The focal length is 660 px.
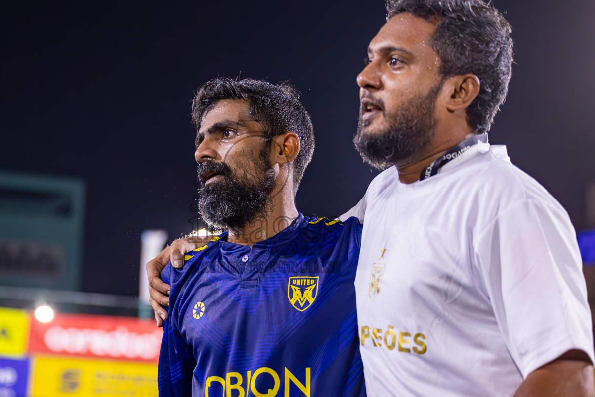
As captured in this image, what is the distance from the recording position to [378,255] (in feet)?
6.68

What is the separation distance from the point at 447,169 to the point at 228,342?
3.54ft

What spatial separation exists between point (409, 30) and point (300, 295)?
104 centimetres

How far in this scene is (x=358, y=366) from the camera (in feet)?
7.66

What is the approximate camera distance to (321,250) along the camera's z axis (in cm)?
263

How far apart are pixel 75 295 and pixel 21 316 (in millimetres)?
2149

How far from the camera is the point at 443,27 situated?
6.97ft

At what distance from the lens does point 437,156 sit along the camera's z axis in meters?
2.09

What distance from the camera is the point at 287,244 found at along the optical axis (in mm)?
2703

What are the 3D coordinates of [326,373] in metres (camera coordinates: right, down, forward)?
(0.10, 0.62, 2.33)

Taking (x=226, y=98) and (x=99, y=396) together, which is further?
(x=99, y=396)

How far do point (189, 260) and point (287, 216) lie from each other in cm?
46

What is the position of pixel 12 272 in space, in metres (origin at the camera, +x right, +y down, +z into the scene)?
(-11.50, 2.98, 26.07)

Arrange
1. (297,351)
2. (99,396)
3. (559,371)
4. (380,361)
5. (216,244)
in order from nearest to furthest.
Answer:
(559,371)
(380,361)
(297,351)
(216,244)
(99,396)

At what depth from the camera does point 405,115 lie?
2.07 metres

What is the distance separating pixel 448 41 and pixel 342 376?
1.18m

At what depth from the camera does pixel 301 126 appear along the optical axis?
314 centimetres

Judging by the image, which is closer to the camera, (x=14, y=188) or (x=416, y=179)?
(x=416, y=179)

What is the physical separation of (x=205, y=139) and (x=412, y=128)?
1104 mm

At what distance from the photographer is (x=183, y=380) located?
2.72 meters

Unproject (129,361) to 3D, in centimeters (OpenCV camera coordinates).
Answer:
(-334, 324, 1300)

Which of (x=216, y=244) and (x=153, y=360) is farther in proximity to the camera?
(x=153, y=360)

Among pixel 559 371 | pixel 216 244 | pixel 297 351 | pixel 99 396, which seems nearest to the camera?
pixel 559 371
